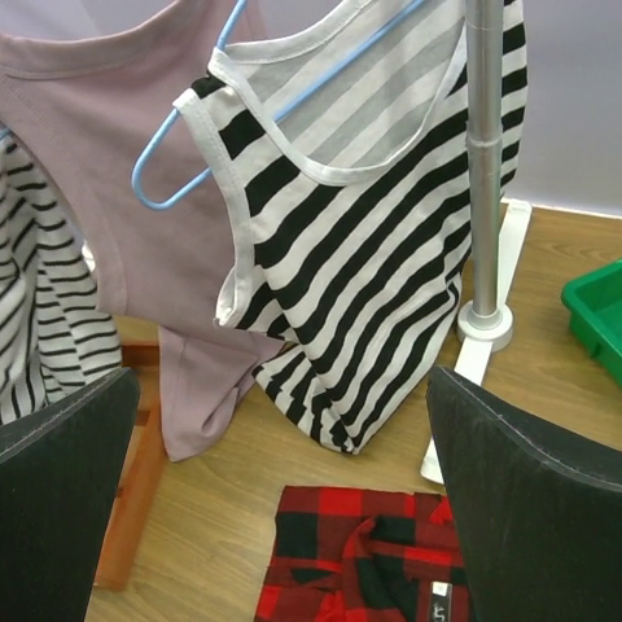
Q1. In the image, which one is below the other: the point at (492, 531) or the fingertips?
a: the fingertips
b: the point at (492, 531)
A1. b

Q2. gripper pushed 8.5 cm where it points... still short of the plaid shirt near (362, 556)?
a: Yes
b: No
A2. b

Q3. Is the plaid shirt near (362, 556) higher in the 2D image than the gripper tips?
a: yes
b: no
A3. b

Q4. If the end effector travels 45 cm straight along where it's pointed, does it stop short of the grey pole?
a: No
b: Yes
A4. a

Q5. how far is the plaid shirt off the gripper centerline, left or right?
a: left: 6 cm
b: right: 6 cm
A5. b

